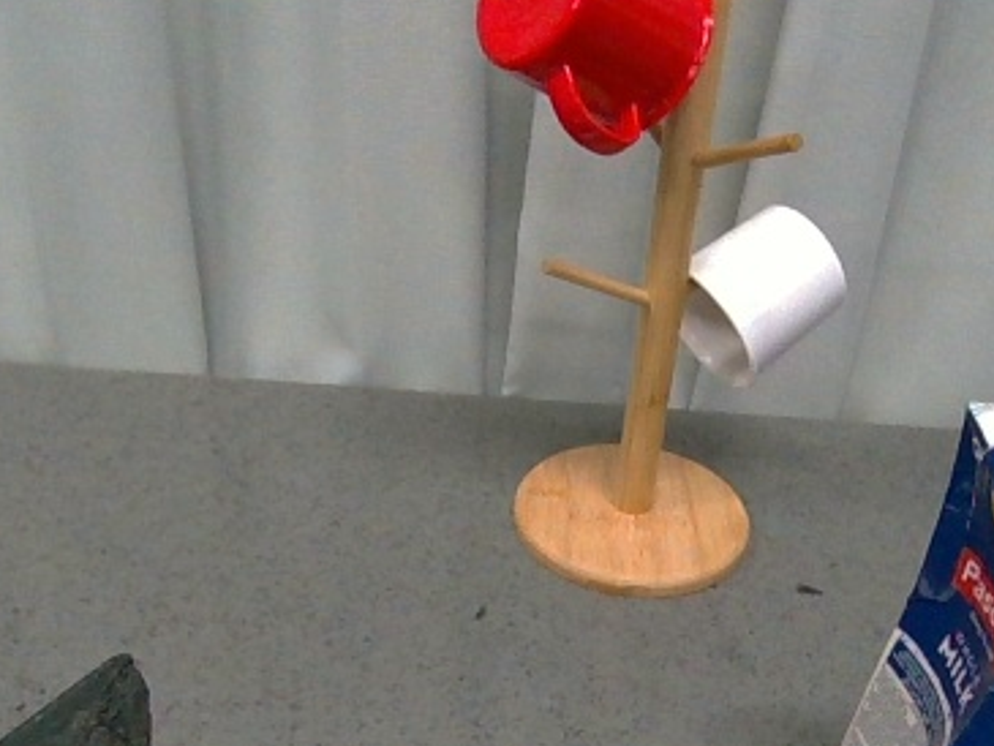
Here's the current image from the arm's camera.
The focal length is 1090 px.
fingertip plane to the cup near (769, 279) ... 41.9 cm
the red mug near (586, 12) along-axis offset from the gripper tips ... 35.5 cm
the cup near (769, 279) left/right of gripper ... right
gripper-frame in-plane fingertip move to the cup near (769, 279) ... right 12.2 cm; down 10.0 cm
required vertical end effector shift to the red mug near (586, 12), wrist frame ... up 2.3 cm
